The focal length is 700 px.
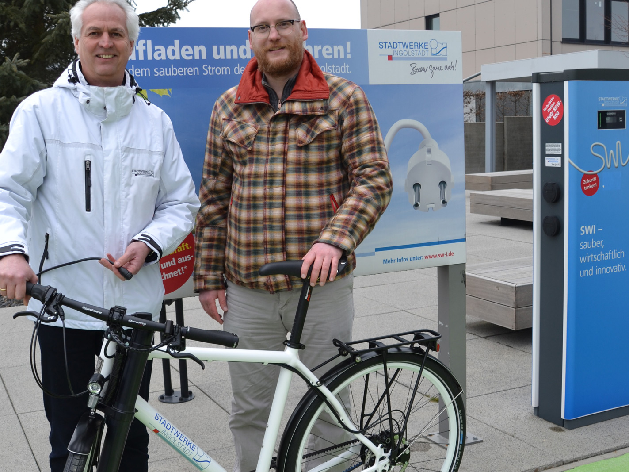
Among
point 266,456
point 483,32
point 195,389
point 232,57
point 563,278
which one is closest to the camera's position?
point 266,456

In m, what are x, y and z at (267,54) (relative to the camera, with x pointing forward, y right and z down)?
(2.62, -0.18, -0.68)

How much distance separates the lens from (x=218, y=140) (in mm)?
2799

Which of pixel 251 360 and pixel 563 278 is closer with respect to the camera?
pixel 251 360

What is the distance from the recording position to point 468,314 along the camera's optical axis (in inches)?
237

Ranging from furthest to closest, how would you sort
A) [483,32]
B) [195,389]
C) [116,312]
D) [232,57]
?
[483,32] > [195,389] > [232,57] > [116,312]

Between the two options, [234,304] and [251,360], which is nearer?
[251,360]

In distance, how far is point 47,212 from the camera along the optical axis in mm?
2314

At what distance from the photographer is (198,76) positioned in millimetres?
3081

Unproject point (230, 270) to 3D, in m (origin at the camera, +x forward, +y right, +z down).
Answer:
(2.85, -0.34, 0.14)

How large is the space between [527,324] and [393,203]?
8.08ft

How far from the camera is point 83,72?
237cm

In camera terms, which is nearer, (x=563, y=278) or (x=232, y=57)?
(x=232, y=57)

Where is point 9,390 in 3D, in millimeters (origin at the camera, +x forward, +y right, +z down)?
(4671, -2054, 1042)

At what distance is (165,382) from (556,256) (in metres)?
2.48

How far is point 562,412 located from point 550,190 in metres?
1.23

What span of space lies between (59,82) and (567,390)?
2998 millimetres

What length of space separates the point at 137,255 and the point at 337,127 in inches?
36.3

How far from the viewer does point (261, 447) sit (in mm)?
2850

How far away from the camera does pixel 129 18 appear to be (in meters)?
2.40

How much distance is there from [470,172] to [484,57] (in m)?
6.27

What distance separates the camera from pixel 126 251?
2.29 meters

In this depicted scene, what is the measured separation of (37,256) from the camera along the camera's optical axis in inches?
92.0
